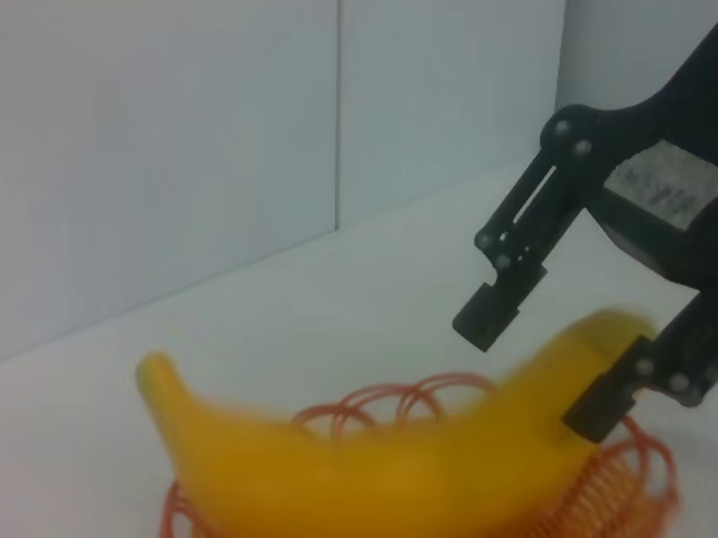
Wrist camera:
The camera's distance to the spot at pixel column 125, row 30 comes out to 47.0 centimetres.
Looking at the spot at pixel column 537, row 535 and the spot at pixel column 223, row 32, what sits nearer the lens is the spot at pixel column 537, row 535.
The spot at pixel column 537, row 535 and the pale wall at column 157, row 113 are 30.8 centimetres apart.
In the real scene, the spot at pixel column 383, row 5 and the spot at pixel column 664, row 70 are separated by 34.9 centimetres, point to point.
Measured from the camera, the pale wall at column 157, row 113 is 50.0 centimetres away.
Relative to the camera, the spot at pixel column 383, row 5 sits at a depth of 65.2 centimetres.
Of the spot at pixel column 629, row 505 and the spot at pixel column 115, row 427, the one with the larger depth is the spot at pixel column 115, row 427.
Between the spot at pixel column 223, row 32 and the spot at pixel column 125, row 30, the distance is 7.3 centimetres.
